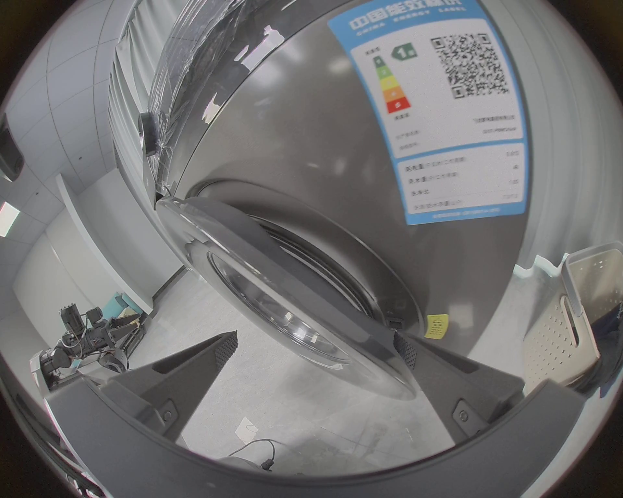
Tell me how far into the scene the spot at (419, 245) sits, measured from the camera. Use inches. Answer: 3.6 in
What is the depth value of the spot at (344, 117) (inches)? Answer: 2.5 in
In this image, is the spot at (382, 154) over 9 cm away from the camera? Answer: Nope
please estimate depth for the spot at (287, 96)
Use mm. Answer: 67 mm
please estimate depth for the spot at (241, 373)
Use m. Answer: 0.694 m
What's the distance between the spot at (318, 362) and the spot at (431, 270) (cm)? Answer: 34.3 cm
